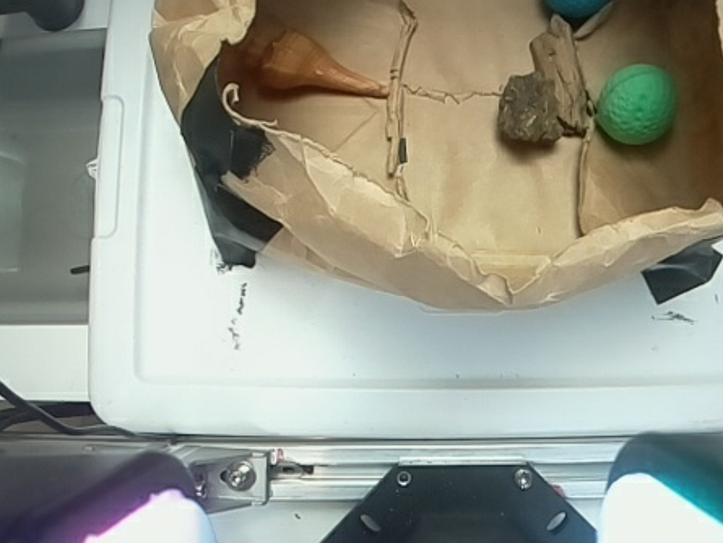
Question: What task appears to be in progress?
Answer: The task is not certain, but the robot may be about to pick items from the brown paper container.

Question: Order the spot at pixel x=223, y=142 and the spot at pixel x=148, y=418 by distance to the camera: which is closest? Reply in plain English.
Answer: Comparing the spot at pixel x=223, y=142 with the spot at pixel x=148, y=418, the nearer to the camera is the spot at pixel x=223, y=142.

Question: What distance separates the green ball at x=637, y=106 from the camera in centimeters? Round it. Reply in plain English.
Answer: The green ball at x=637, y=106 sits 26 centimetres from the camera.

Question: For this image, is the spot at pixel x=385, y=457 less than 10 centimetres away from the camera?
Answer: Nope

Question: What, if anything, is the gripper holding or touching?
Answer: The gripper does not appear to be holding or touching any object.

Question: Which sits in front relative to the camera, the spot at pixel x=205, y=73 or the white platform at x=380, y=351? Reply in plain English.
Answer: Looking at the spot at pixel x=205, y=73 and the white platform at x=380, y=351, what sits nearer the lens is the spot at pixel x=205, y=73.

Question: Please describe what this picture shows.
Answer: The picture shows an open brown paper bag or paper-lined container on a white surface, holding a green textured ball, part of a blue object, an orange-brown tapered object and some rough brown pieces, with robotic hardware along the bottom edge.

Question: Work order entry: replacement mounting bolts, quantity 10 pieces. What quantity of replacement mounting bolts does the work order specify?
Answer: The work order specifies 10 pieces.

